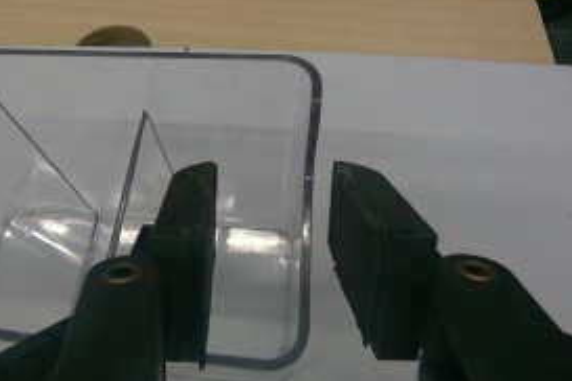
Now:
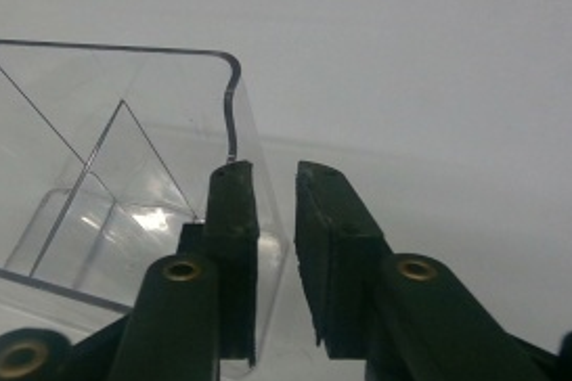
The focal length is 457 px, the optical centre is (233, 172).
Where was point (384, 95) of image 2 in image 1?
out of view
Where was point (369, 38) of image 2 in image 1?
out of view
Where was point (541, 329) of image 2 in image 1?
out of view
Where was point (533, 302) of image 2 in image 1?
out of view
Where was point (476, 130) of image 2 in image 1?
[4, 275]
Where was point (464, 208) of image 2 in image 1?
out of view
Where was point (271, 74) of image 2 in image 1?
out of view
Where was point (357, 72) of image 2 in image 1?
out of view
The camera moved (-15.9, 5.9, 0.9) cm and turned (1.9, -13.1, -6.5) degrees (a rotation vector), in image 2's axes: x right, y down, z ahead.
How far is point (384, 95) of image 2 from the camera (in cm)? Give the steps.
Match in image 1: out of view, so can't triangulate
Depth by eye ~ 21.6 cm
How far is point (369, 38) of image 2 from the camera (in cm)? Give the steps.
Match in image 1: out of view, so can't triangulate
Depth by eye ~ 23.8 cm
